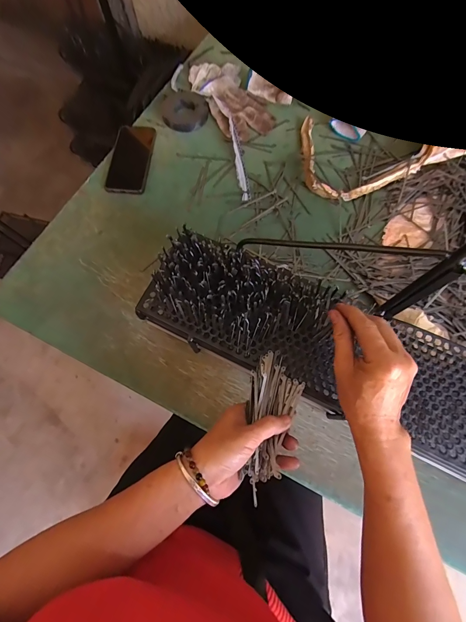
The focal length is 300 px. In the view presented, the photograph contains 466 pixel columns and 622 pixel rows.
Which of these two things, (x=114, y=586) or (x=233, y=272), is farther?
(x=233, y=272)

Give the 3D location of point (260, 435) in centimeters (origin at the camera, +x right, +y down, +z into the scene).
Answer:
(2.8, 12.8, 30.5)

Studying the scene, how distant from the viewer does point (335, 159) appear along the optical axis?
1.972ft

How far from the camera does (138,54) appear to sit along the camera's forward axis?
111.8 centimetres

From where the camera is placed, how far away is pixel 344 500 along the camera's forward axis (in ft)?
1.283

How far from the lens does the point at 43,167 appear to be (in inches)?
53.57

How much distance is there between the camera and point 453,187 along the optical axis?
56.1 cm

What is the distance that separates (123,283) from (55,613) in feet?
1.309

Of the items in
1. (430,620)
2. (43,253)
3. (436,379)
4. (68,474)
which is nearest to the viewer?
(430,620)

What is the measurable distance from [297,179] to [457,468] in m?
0.540

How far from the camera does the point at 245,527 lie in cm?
38.8

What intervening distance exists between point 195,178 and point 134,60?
0.934 metres

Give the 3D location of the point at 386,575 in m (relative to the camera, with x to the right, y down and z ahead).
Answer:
(0.133, 0.229, 0.257)

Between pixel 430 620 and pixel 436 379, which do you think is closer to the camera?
pixel 430 620

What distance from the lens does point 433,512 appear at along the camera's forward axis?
1.306 feet

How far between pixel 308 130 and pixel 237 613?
0.756 m

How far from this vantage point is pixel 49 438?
3.301ft

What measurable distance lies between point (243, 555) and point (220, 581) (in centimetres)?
6.2

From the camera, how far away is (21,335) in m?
1.104

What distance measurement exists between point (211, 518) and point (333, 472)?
0.175 metres

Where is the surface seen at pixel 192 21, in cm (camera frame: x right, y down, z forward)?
(-14.0, -99.2, 101.6)

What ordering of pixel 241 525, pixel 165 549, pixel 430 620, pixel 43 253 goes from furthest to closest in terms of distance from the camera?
pixel 43 253 > pixel 241 525 > pixel 165 549 > pixel 430 620

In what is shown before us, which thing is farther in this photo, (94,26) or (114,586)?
(94,26)
